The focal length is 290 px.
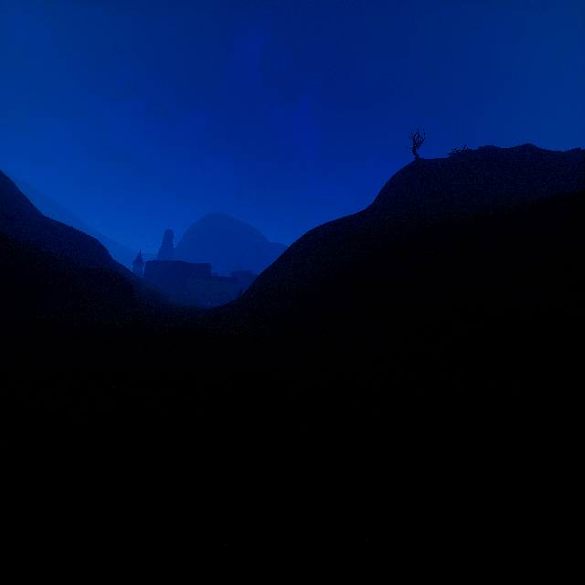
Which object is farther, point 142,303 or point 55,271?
point 142,303

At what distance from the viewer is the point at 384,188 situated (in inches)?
1420

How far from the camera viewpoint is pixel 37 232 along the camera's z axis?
3722 centimetres

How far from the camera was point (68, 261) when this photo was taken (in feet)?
93.4

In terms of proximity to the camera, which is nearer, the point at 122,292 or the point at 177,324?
the point at 177,324

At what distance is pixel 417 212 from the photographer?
80.7 ft

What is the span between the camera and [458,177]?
30.6 metres

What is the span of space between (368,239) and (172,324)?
1425cm

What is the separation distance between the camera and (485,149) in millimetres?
32719

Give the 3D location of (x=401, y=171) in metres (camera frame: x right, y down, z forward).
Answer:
(13.44, -14.91, 36.00)

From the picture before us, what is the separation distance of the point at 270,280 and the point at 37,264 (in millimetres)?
16934

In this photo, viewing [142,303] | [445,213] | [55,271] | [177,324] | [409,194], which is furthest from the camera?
[409,194]

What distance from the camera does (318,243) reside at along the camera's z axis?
2802 cm

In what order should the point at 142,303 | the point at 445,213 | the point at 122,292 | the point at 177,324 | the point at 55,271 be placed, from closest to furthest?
the point at 177,324, the point at 55,271, the point at 445,213, the point at 122,292, the point at 142,303

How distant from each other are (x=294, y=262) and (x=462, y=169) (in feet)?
68.8

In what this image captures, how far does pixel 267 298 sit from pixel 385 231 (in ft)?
34.8

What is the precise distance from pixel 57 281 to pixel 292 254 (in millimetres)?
18903

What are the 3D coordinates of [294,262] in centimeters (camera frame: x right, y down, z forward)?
(22, -283, 2786)

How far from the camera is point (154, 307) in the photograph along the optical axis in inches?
1169

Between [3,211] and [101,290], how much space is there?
24646 mm

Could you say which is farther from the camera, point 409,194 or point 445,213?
point 409,194

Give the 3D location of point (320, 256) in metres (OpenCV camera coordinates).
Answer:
(2.38, -3.08, 24.95)

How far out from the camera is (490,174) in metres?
29.6
